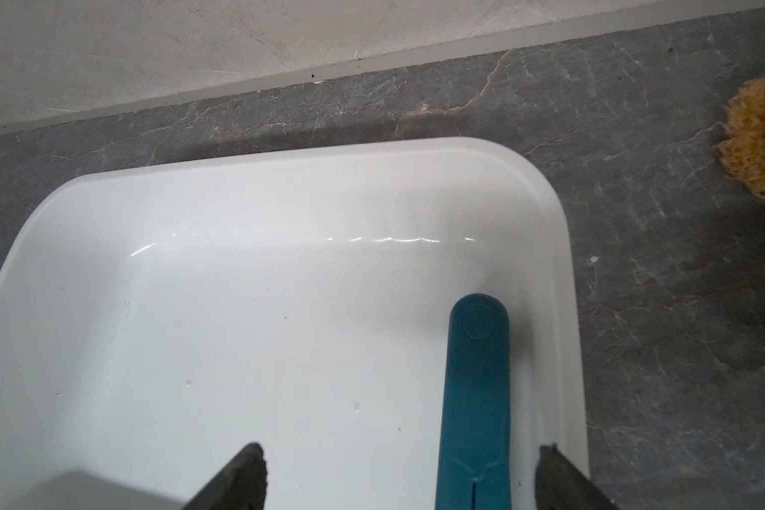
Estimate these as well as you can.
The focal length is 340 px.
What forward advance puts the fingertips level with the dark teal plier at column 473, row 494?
3.2 centimetres
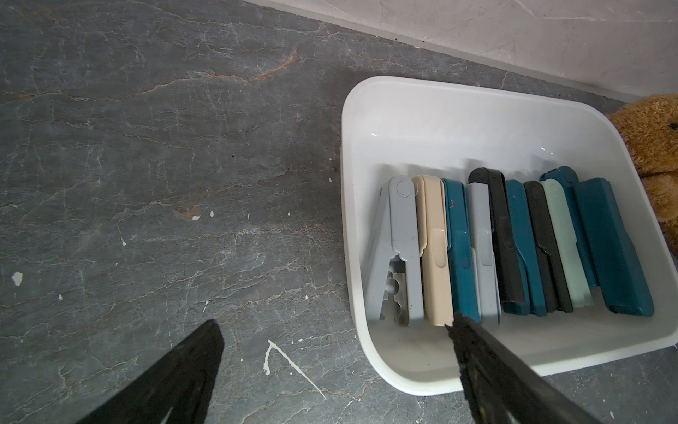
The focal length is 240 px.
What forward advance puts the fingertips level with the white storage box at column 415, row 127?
23.5 centimetres
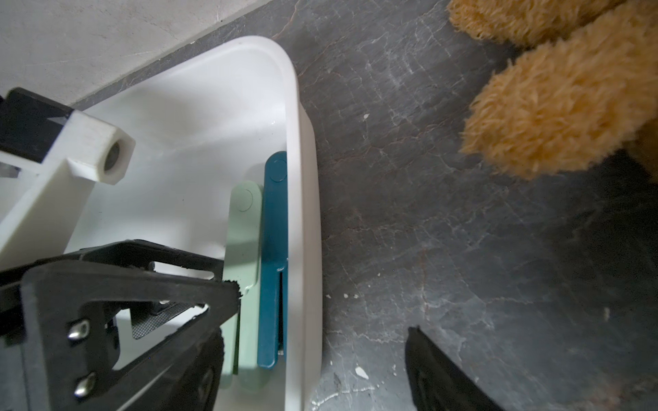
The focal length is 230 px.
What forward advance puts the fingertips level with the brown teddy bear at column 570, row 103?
2.5 centimetres
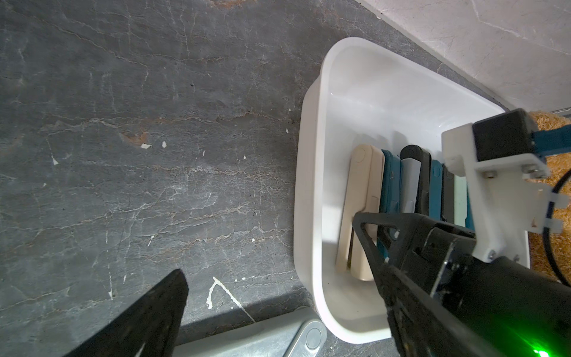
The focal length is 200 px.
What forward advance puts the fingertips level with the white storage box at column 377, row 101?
21.9 centimetres
